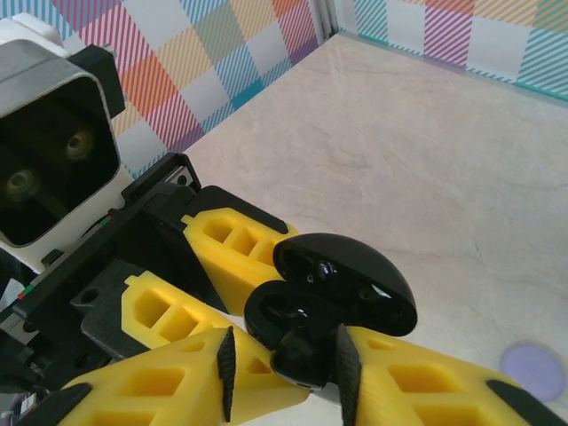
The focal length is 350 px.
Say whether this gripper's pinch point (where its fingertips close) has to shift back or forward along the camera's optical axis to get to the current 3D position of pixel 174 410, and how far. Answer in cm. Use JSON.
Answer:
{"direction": "back", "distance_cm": 3.8}

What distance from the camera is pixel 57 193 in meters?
0.11

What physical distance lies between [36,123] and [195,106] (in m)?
0.67

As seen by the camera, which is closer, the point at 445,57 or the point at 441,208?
the point at 441,208

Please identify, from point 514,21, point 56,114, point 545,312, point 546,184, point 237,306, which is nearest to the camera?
point 56,114

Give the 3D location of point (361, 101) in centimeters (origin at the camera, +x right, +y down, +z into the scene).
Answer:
(14.6, -20.1, 61.9)

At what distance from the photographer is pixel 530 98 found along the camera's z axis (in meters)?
0.52

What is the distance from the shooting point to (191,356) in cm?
7.3

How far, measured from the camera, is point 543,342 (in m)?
0.34

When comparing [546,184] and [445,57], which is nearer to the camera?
[546,184]

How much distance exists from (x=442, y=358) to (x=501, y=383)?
11mm

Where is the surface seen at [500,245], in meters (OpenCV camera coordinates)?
(0.262, 0.037, 0.409)

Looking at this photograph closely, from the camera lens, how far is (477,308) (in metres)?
0.38

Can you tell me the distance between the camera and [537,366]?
33.0cm

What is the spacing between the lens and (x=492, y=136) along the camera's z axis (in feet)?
1.63

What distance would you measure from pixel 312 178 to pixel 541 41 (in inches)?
14.65

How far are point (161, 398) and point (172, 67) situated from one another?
0.70 metres

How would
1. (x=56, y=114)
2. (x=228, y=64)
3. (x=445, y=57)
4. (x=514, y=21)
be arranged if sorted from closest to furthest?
1. (x=56, y=114)
2. (x=514, y=21)
3. (x=445, y=57)
4. (x=228, y=64)

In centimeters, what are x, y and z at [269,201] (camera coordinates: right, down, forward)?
(-1.7, -2.1, 55.6)

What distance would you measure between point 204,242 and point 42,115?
61 millimetres

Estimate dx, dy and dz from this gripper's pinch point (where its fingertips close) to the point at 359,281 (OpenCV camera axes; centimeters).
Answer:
(2.1, -1.6, 0.7)

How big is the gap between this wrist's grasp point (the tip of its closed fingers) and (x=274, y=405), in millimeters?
28

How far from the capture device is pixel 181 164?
0.16 meters

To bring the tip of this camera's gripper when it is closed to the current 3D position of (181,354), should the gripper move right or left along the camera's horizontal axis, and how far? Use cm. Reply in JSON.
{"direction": "left", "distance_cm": 2.2}

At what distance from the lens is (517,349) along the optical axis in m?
0.34

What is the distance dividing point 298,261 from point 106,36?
2.030 feet

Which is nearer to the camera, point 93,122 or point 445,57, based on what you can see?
point 93,122
